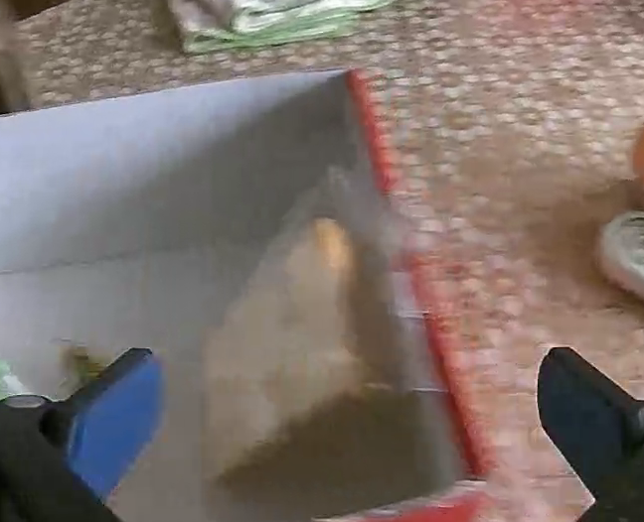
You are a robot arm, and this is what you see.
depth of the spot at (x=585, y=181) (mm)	437
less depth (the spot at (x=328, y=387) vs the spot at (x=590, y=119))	spot at (x=328, y=387)
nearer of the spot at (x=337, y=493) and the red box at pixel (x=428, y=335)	red box at pixel (x=428, y=335)
